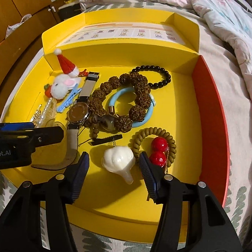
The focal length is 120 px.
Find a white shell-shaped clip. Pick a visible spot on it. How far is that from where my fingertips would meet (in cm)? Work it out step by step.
Where the fingertips would meet: pixel (115, 157), depth ≈ 12.9 cm
White shell-shaped clip: pixel (119, 161), depth ≈ 11.1 cm
Forward = object depth - fingertip depth = 11.1 - 12.9 = -1.8 cm
Right of the fingertips ≈ 0.4 cm
Down from the fingertips ≈ -0.2 cm
Distance = √(forward² + right² + down²) = √((-1.8)² + 0.4² + (-0.2)²) = 1.9 cm
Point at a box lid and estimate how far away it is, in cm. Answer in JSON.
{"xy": [126, 33], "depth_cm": 19.7}
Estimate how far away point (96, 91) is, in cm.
17.1
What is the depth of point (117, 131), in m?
0.158
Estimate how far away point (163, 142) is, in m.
0.125
